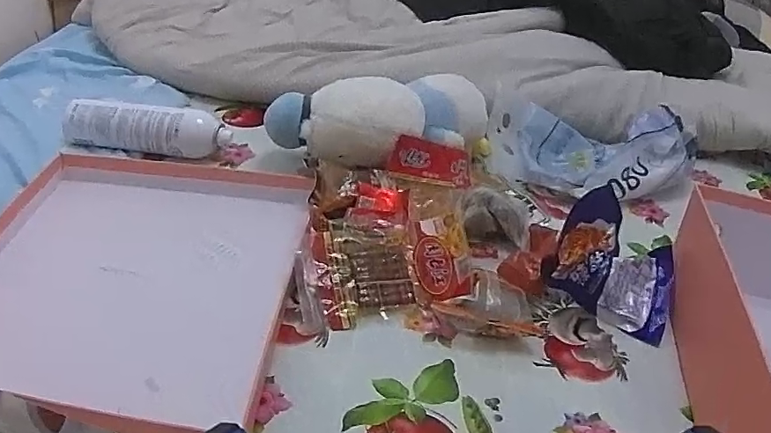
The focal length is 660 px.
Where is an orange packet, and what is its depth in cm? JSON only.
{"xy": [438, 263], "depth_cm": 59.7}
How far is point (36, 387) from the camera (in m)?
0.423
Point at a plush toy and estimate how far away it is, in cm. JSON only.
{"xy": [372, 118], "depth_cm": 68.5}
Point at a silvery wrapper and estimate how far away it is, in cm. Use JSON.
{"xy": [636, 289], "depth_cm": 63.1}
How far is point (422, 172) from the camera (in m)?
0.718
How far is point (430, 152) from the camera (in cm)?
72.7
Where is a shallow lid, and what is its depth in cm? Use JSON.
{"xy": [116, 289], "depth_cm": 53.1}
